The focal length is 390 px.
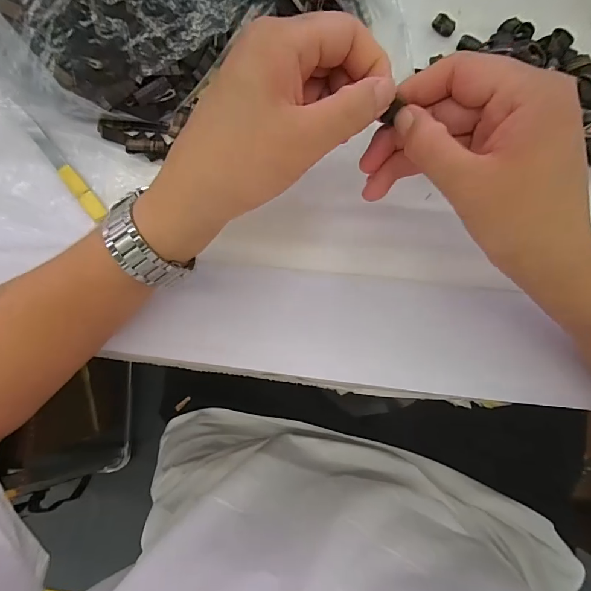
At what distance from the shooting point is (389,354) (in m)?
0.31

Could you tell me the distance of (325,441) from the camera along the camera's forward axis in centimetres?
42.6

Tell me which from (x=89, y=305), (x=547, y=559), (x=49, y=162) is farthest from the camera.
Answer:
(x=547, y=559)

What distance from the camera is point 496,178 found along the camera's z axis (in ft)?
0.66

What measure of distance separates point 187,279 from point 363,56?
0.592 feet

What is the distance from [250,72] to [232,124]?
0.03 m

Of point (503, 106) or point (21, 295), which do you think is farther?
point (21, 295)

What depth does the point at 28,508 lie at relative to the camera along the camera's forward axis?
0.77m

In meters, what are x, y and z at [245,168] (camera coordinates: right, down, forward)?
(-0.027, -0.066, 0.206)

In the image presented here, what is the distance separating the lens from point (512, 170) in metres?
0.20

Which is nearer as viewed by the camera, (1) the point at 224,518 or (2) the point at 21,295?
(2) the point at 21,295

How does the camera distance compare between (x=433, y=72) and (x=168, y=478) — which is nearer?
(x=433, y=72)

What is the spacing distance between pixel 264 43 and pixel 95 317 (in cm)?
18.9

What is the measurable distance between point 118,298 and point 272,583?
0.20 metres

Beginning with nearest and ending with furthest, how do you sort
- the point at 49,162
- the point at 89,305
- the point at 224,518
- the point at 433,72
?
the point at 433,72
the point at 89,305
the point at 224,518
the point at 49,162

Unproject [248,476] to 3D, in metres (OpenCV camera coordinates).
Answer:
(-0.042, 0.161, 0.337)

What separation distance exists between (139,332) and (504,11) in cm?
39.4

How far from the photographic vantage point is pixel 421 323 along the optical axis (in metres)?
0.30

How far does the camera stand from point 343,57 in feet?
0.72

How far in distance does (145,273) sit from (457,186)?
0.18 metres

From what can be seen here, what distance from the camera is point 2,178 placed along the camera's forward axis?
0.31m

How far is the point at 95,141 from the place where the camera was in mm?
318

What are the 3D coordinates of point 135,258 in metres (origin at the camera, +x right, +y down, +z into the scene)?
(-0.089, -0.020, 0.216)
